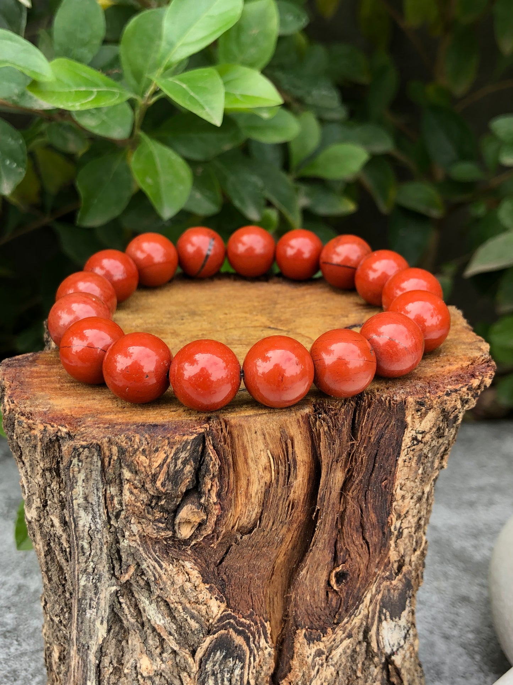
(1) Which one is less deep in the scene, the red bead seen at [278, 371] or the green leaf seen at [78, 87]?
(A) the red bead
(B) the green leaf
Solution: A
(2) What is the distance between the camera and the beaded bracelet seen at [269, 355]?
(A) 4.3 inches
(B) 7.4 inches
(C) 12.6 inches
Solution: B
(3) I need the width of the red bead seen at [278, 371].
(A) 1.0 inches
(B) 2.1 inches
(C) 0.5 inches
Solution: C
(4) What is the true length of the beaded bracelet seen at [269, 355], not its size in pixels?
(A) 3.0 inches
(B) 1.4 inches
Solution: A
